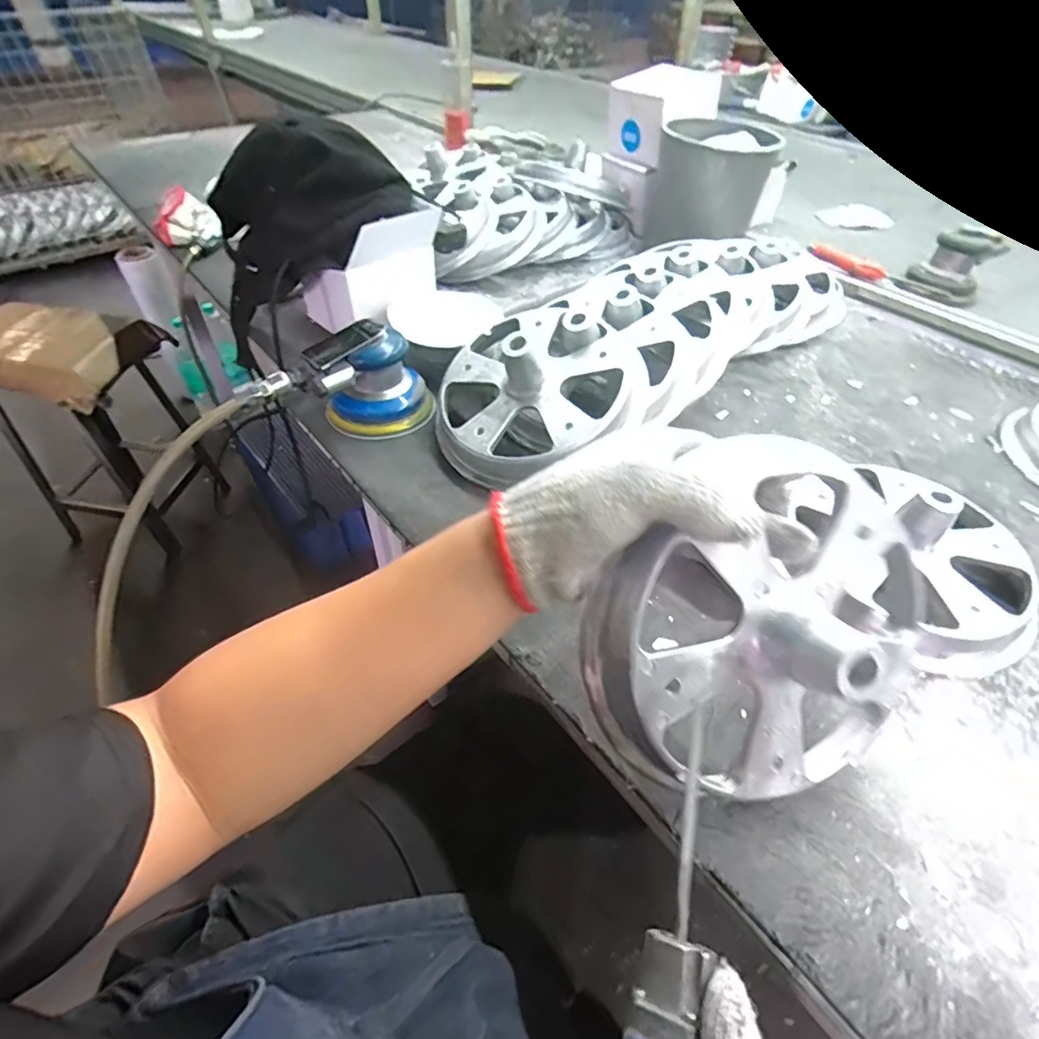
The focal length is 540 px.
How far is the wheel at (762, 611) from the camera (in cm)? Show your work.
Opposite edges: (750, 435), (750, 801)
True size ≈ 19.1 cm
Size in pixels = 801 − 435 = 366 px
Depth = focal length × true size / size in pixels = 540 × 19.1 / 366 = 28.2 cm
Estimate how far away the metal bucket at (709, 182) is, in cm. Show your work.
Opposite edges: (651, 185), (785, 185)
True size ≈ 21.5 cm
Size in pixels = 785 − 651 = 134 px
Depth = focal length × true size / size in pixels = 540 × 21.5 / 134 = 86.6 cm
